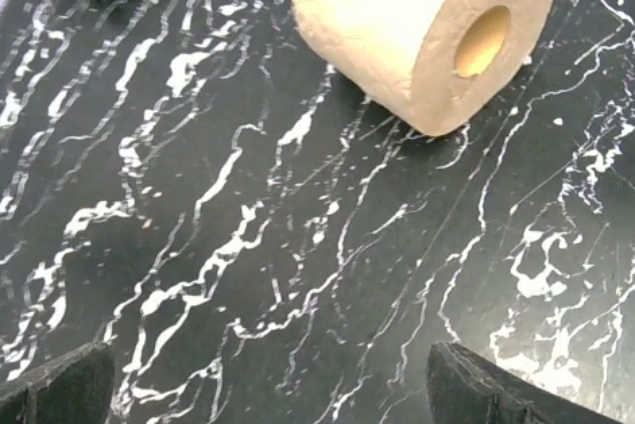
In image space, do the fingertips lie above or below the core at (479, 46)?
Below.
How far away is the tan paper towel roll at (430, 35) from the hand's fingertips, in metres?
~0.190 m.
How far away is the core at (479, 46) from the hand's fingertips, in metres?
~0.237 m.
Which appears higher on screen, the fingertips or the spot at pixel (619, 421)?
The fingertips.
